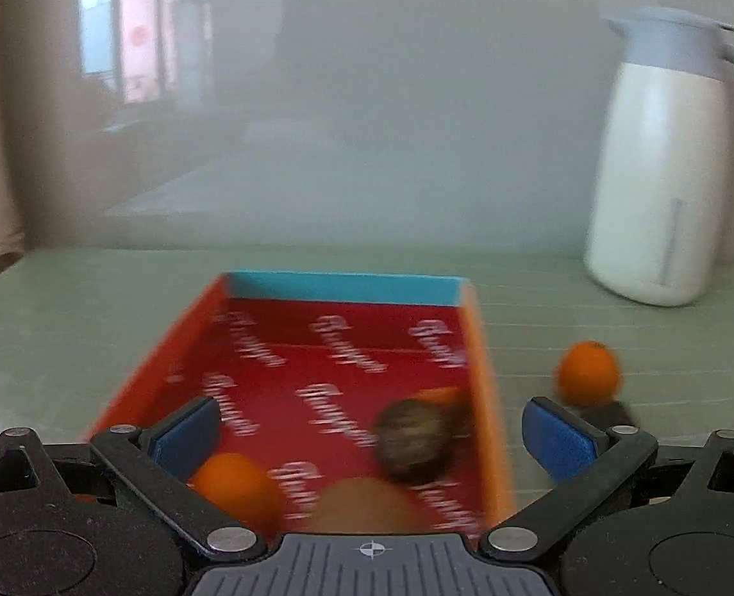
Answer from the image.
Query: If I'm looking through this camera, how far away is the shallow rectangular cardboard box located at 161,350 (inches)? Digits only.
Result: 9.4
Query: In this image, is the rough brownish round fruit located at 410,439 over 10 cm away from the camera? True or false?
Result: True.
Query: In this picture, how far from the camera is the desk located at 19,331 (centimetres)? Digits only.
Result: 35.5
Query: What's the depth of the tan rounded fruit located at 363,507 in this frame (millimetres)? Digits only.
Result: 166
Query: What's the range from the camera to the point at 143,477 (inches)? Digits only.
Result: 3.0
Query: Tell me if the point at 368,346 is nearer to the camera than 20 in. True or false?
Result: True.
